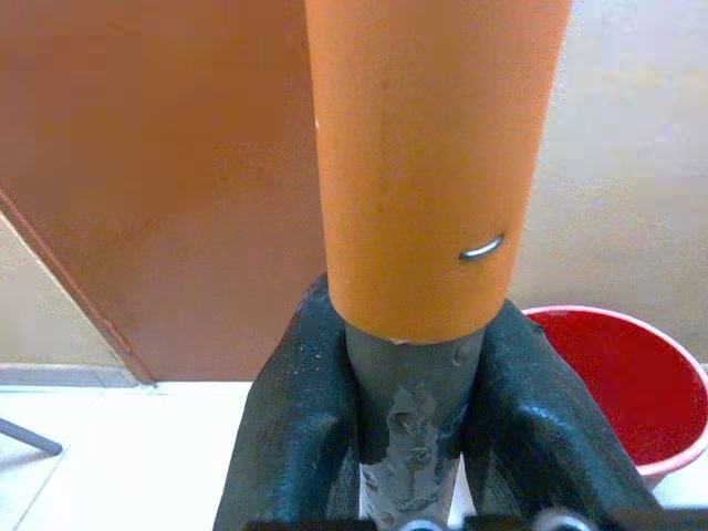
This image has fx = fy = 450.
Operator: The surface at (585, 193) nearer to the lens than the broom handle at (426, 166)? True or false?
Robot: False.
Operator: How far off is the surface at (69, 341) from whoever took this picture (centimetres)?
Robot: 99.0cm.
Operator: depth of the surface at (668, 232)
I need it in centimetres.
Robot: 63.7cm.
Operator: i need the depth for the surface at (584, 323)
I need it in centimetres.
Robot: 68.6cm.
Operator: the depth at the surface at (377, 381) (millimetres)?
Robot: 64mm.
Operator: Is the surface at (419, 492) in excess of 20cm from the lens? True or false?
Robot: False.
